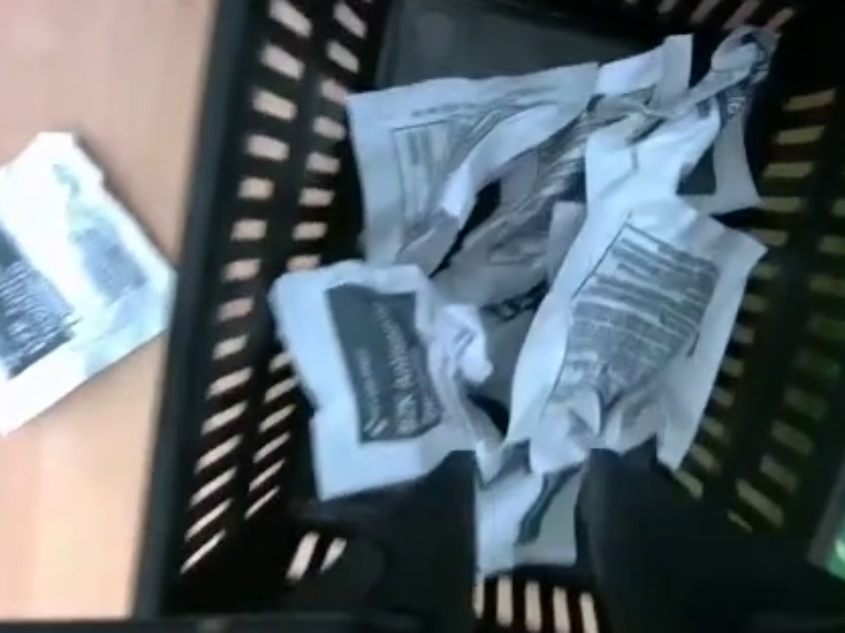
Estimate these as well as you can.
Does the black bin at (217, 291) appear to the left or to the right of the packet at (25, 280) in the frame?
Right
What depth direction, closer to the camera or farther from it, takes the black bin at (217, 291) to the packet at (25, 280)?
Farther
In which vertical direction, as seen in the image, should the gripper move to get closer to the packet at (25, 280)?
Up
